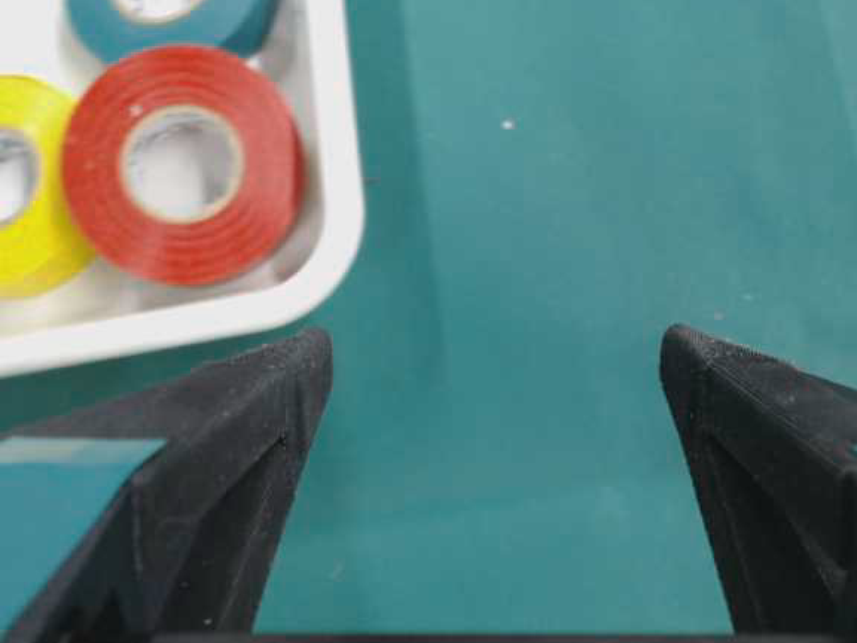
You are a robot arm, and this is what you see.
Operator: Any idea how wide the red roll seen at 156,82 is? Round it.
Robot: 7 cm
